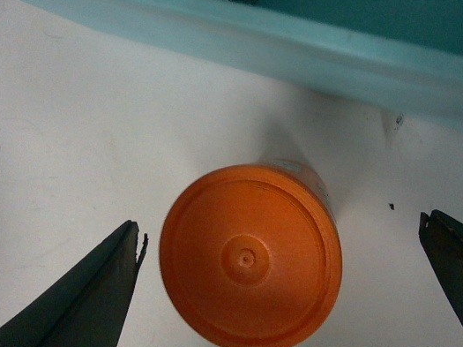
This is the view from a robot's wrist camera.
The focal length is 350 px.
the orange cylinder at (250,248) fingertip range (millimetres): 15
